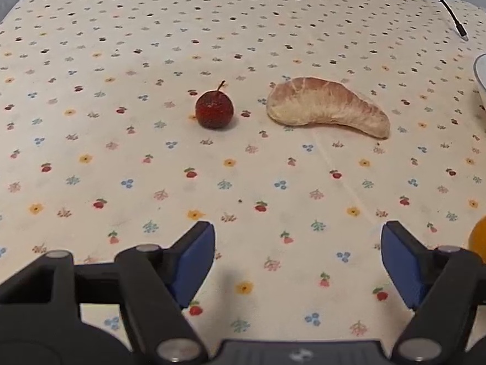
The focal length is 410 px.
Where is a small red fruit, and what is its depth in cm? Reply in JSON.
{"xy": [214, 110], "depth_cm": 26.1}
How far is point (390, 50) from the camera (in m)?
0.42
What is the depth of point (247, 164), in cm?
24.9
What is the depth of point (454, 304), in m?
0.07
